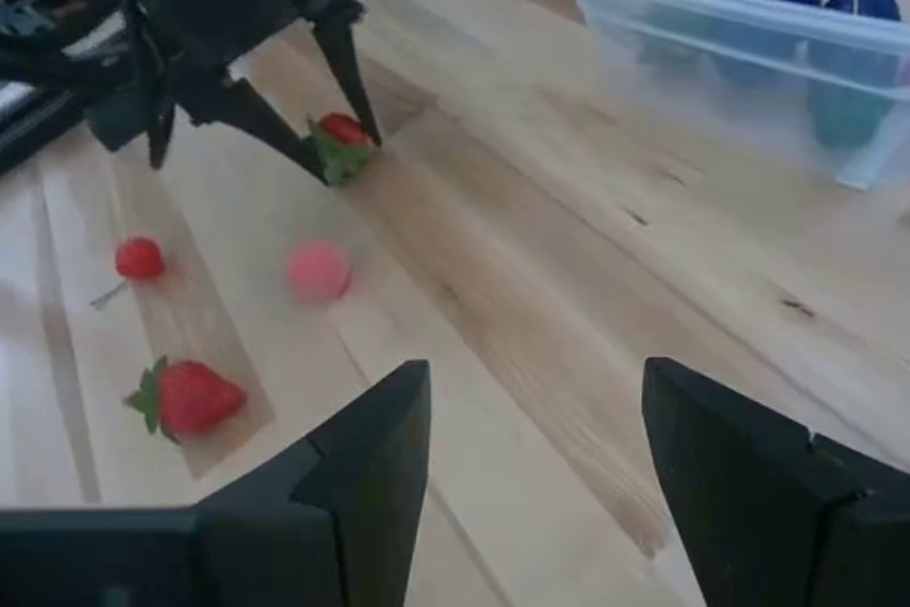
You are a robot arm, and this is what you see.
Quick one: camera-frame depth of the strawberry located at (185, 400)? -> 26.7cm
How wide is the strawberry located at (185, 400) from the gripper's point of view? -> 3.7cm
